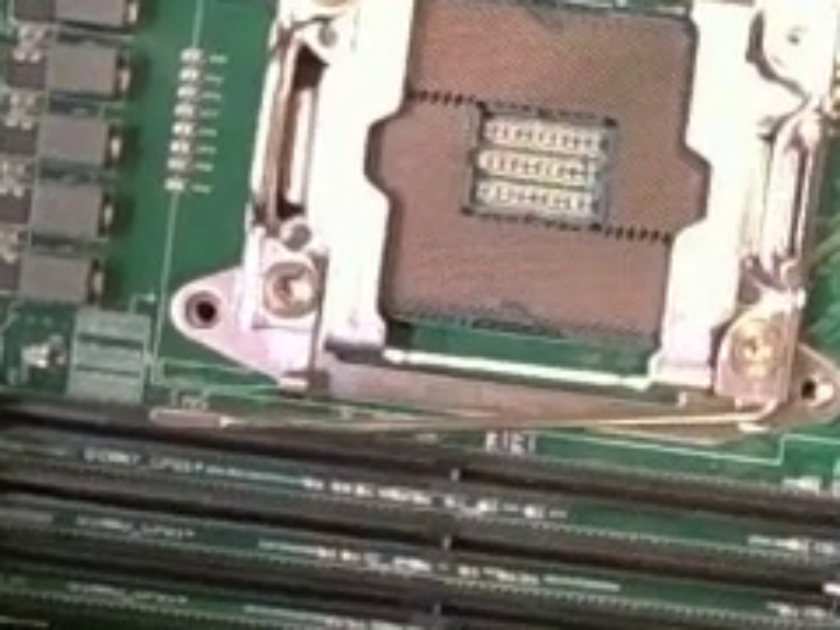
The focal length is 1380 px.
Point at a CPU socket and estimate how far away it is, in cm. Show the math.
Position in the image: (544, 155)
Endpoints: (260, 132), (816, 202)
Span in the image = √((816 - 260)² + (202 - 132)²) = 560 px
True span ≈ 8.3 cm
Distance = focal length × true span / span in the image = 1380 × 8.3 / 560 = 20.5 cm
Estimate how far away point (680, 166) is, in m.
0.208
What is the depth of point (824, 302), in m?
0.210
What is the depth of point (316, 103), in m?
0.206
